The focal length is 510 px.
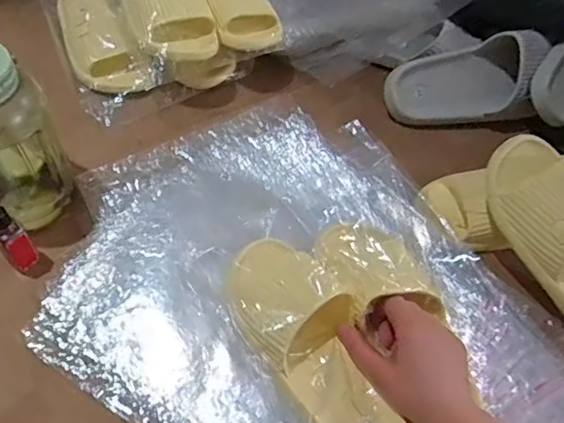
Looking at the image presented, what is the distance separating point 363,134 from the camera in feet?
2.249

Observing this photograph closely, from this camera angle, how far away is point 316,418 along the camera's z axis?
44.6cm

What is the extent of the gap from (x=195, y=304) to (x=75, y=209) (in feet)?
0.646

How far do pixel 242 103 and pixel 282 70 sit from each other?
0.294 ft

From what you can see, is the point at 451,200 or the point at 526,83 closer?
the point at 451,200

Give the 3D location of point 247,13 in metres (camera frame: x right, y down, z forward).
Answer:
(-0.050, -0.283, 0.725)

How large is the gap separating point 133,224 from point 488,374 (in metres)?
0.403

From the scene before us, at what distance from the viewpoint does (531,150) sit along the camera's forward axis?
59.2cm

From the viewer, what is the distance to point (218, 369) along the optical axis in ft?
1.579

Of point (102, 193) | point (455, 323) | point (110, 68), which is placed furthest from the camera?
point (110, 68)

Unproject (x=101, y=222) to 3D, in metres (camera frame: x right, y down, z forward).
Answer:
(-0.207, 0.013, 0.570)

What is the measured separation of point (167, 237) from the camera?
1.804ft

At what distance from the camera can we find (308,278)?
1.548ft

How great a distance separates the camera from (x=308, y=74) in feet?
2.503

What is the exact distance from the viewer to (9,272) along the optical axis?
0.531 m

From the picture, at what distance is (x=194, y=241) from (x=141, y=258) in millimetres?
58

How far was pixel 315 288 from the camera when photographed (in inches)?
18.42

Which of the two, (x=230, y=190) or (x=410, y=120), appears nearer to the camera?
(x=230, y=190)

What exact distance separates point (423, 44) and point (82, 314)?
648mm

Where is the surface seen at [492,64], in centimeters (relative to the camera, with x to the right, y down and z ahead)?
(30.2, -21.2, 74.5)

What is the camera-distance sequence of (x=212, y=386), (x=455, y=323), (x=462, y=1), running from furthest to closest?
(x=462, y=1), (x=455, y=323), (x=212, y=386)

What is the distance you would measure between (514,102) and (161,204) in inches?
20.16

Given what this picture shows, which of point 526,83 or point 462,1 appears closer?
point 526,83
